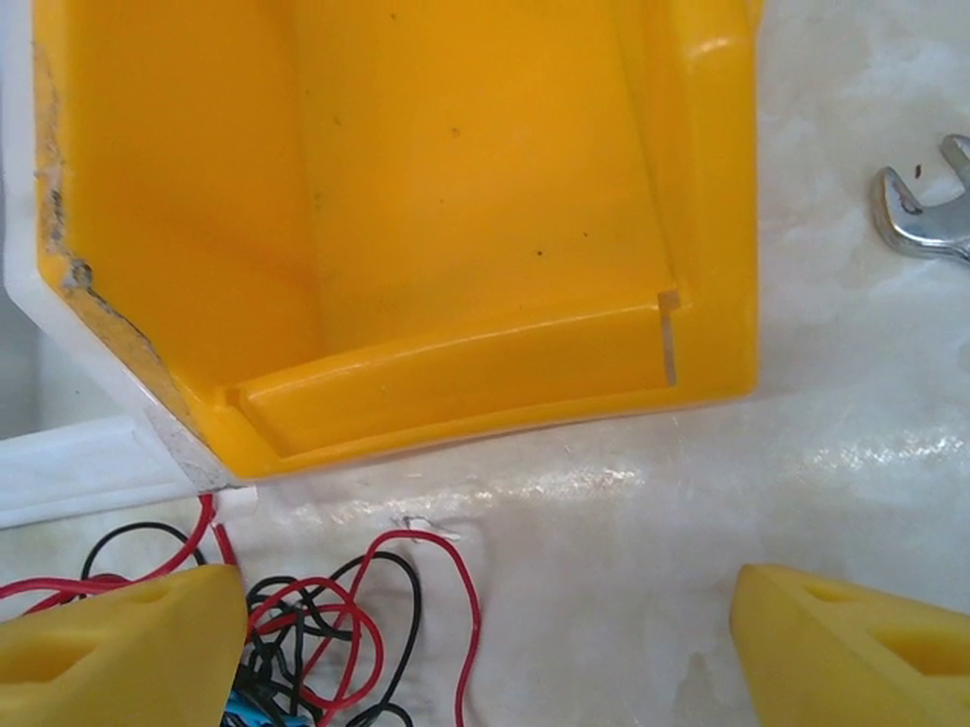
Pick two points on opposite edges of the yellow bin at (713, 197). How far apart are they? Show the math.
Physical size ≈ 12.9 cm
Edge pixels: (14, 243), (755, 243)
Apparent size = 755 - 14 = 741 px
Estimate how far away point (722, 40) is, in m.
0.074
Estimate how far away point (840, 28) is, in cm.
14.3
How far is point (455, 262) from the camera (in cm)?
16.5
